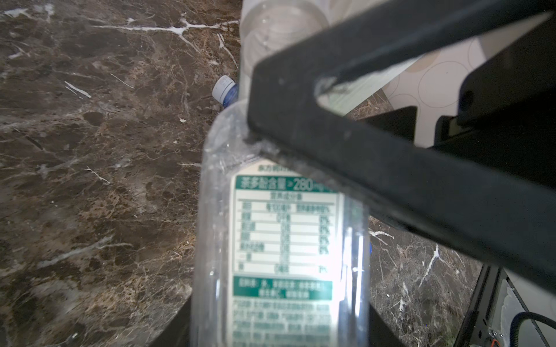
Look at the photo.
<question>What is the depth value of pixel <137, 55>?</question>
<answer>252 mm</answer>
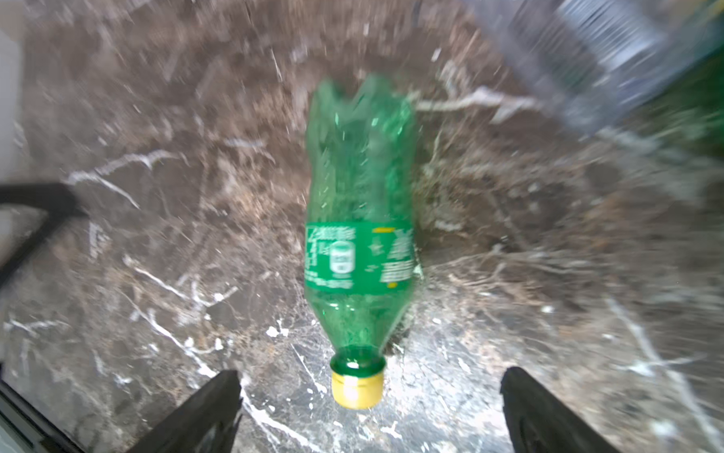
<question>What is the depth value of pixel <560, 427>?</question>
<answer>62 mm</answer>
